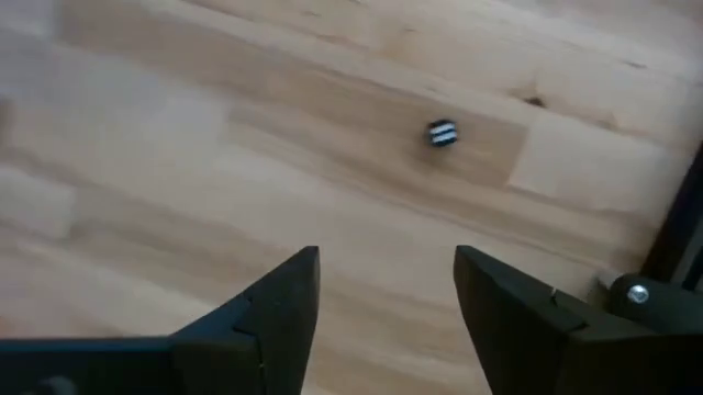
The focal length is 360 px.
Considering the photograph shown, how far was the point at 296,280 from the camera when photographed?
0.265 feet

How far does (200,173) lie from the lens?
0.22 meters

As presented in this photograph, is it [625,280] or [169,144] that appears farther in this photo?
[169,144]

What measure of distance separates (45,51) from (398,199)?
237mm

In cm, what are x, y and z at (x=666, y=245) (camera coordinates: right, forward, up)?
(17.1, 19.7, -2.7)

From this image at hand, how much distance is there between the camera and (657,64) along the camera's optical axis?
0.620ft

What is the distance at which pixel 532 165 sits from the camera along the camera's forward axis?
0.664 feet

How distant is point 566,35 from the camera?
0.626ft

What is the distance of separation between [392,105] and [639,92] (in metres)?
0.13

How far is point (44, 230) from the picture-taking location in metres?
0.24

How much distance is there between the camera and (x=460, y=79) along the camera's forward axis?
199mm

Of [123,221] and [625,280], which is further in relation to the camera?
[123,221]

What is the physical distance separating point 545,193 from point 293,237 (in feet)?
0.49

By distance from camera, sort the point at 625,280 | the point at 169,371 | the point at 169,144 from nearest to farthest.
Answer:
the point at 169,371 < the point at 625,280 < the point at 169,144

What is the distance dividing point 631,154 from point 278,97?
20.2 cm

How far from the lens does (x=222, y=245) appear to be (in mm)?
227

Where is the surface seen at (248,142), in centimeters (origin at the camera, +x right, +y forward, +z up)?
(-6.6, 21.6, 3.3)

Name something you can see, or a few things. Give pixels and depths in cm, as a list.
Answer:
- striped die (441,134): 19.8 cm
